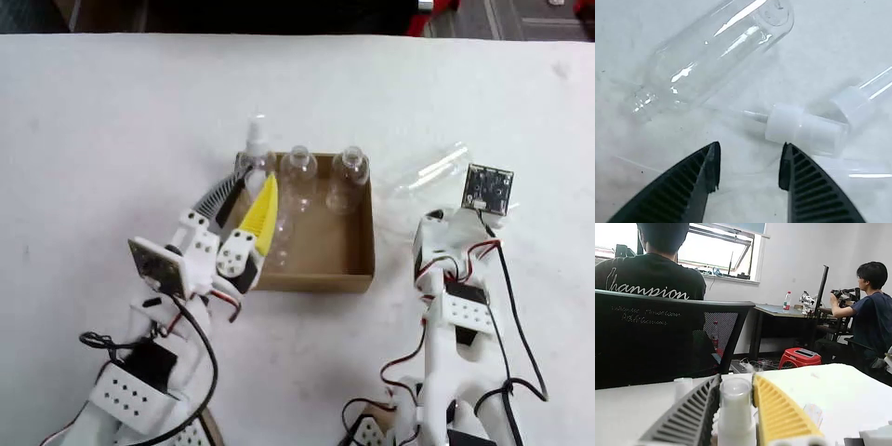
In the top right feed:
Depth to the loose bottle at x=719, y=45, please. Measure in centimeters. 21.7 cm
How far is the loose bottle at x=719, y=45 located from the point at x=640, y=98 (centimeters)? 6.6 cm
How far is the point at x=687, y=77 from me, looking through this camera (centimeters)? 20.8 cm
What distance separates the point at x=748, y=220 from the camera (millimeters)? 175 mm
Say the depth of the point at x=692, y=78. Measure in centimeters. 20.7 cm
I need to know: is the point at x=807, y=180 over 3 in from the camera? Yep
